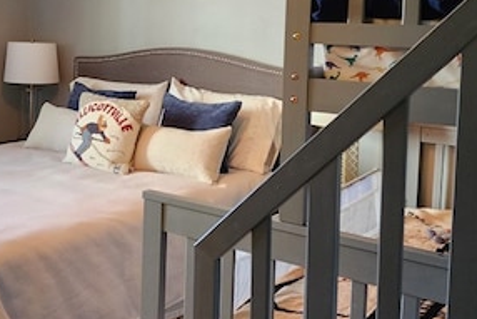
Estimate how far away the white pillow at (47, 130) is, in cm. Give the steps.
Opposite edges: (57, 106), (44, 150)
Physical size ≈ 26.1 cm
Size in pixels = √((57 - 44)² + (150 - 106)²) = 46 px
Focal length ≈ 650 px
Distance from the camera = focal length · physical size / size in pixels = 650 · 26.1 / 46 = 368.8 cm
